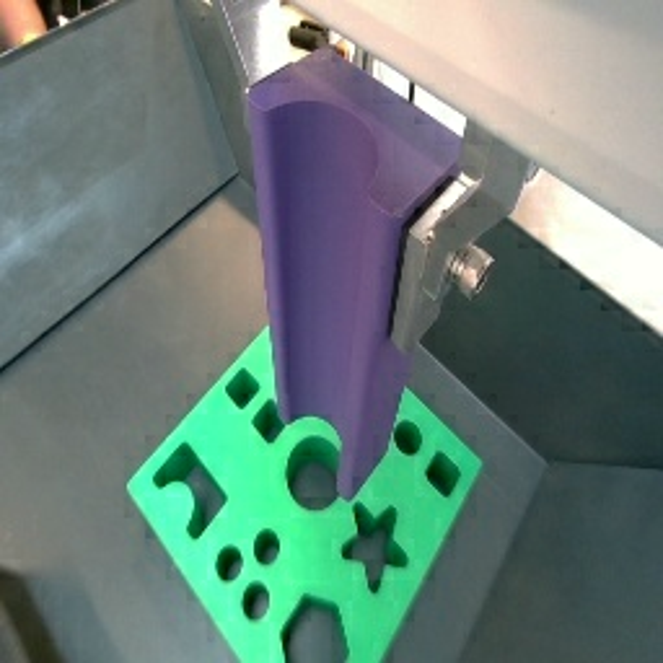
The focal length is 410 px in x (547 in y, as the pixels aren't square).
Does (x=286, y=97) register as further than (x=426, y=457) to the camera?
No

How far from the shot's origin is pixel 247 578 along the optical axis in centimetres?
32.6

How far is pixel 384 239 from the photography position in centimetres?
10.5

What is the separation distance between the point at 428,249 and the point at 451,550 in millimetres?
351

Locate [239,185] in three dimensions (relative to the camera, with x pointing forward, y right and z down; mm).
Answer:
(591, -123, -161)

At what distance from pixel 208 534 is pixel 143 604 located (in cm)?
8.8

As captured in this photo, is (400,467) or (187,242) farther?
(187,242)

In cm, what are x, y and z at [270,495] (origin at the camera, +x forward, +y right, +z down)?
(35.5, -4.7, 10.8)

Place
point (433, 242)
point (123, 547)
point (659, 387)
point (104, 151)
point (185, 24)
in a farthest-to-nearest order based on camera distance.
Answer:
point (185, 24)
point (104, 151)
point (123, 547)
point (659, 387)
point (433, 242)

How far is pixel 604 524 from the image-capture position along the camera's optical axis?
34.8 centimetres

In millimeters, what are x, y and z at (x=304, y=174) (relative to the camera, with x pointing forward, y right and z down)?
(136, -7, -40)

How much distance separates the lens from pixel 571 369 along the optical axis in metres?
0.37

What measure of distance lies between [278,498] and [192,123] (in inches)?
16.22

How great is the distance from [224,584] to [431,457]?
0.20 meters

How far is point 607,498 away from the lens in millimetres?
362

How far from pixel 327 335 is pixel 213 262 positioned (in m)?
0.39

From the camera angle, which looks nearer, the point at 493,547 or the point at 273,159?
the point at 273,159

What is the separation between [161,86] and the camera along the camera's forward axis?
0.54m

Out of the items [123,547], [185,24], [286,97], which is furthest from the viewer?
[185,24]

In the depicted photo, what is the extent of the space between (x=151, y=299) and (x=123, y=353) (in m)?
0.06

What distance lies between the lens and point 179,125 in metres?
0.55

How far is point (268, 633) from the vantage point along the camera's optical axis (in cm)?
31.0

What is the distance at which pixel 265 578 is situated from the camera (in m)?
0.33
